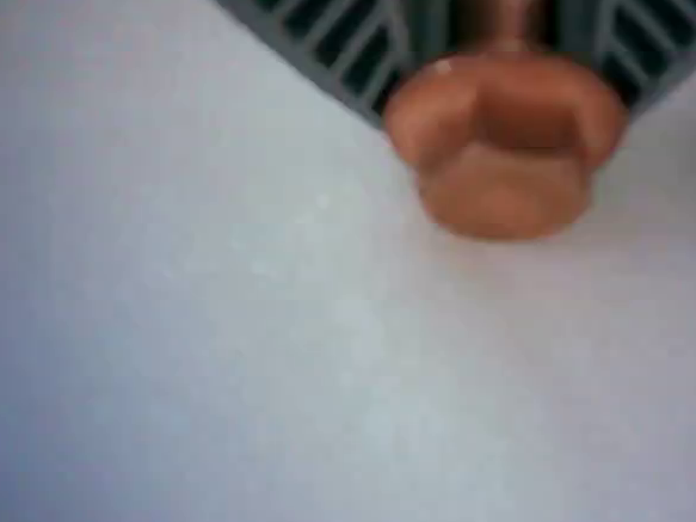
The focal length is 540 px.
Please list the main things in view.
Gripper fingers, an orange-brown bolt-like object, a pale surface
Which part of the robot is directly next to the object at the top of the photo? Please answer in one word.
Gripper
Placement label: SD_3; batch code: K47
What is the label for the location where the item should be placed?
SD_3
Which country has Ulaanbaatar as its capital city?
Ulaanbaatar is the capital city of Mongolia.
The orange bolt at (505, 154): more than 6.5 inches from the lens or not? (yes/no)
No
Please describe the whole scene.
The photo shows a mostly empty, pale surface with a slightly bluish tint towards the left. At the top, right of centre, an orange-brown object resembling a hex-head bolt sits between two dark grey, ribbed gripper fingers. The image is somewhat blurry.
